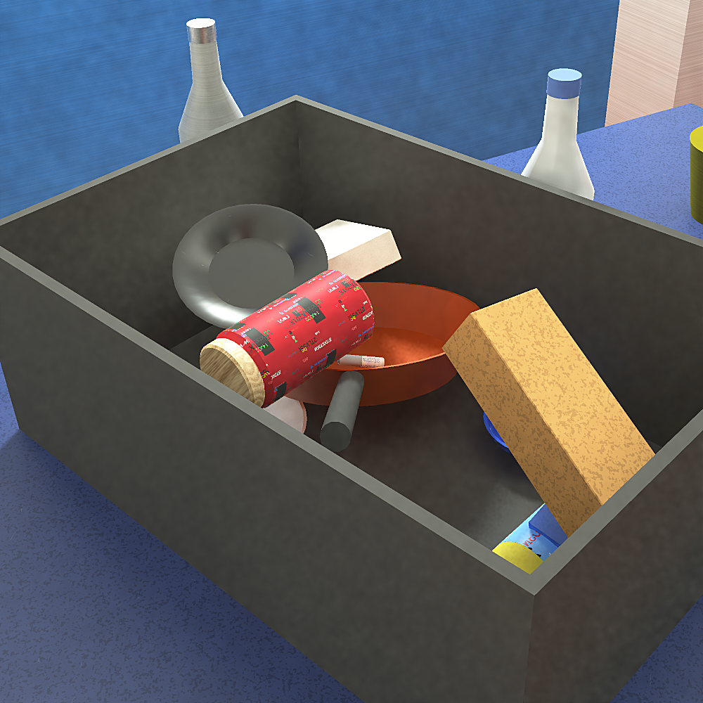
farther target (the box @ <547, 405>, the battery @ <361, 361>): battery
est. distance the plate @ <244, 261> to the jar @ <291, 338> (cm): 16.6
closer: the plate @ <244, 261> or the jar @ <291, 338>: jar
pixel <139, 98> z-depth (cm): 141.2
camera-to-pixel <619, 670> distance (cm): 74.6
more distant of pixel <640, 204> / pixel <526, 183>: pixel <640, 204>
